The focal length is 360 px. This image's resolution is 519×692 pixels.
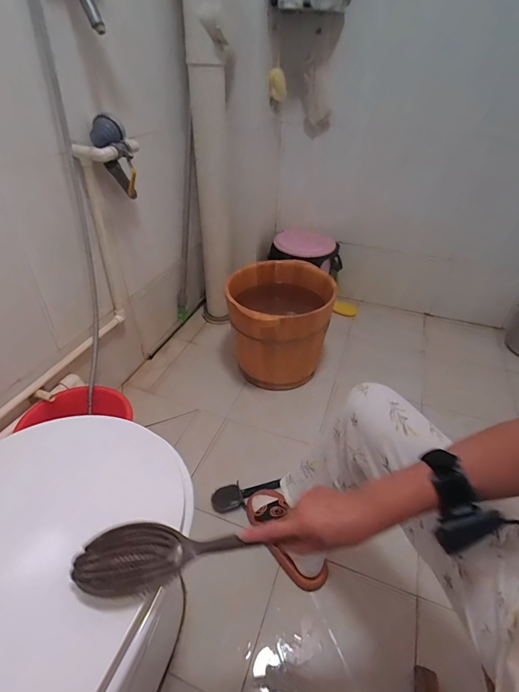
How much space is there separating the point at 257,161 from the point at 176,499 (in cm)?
138.5

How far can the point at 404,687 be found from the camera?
0.657 m

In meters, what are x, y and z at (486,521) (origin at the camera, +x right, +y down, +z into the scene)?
(0.250, 0.193, 0.392)

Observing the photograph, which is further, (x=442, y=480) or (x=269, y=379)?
(x=269, y=379)

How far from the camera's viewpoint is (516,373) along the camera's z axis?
1419 mm

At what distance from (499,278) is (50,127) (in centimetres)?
158.6

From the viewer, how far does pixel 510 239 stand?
1.271 metres

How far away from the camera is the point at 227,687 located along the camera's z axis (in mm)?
643

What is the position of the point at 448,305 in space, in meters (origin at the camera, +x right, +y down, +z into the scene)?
(0.910, -0.196, 1.711)

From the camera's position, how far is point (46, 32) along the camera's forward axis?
70.6 cm

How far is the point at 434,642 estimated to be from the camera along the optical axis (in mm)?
704

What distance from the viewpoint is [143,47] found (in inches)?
40.47

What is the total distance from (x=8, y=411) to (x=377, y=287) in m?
1.523

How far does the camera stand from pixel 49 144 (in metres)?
0.766

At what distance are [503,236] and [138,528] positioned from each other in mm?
1438

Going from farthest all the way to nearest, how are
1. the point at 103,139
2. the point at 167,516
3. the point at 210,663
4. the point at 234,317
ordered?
the point at 234,317 > the point at 103,139 > the point at 210,663 > the point at 167,516

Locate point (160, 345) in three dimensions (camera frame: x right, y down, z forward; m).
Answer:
(-0.377, -0.001, 1.347)

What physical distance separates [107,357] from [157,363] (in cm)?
20.3

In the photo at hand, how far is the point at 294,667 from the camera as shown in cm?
67.3

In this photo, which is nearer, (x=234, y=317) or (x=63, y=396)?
(x=63, y=396)

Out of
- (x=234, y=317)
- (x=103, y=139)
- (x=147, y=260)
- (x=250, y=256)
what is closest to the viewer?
(x=103, y=139)

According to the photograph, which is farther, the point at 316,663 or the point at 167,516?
the point at 316,663

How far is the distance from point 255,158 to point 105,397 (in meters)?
1.118
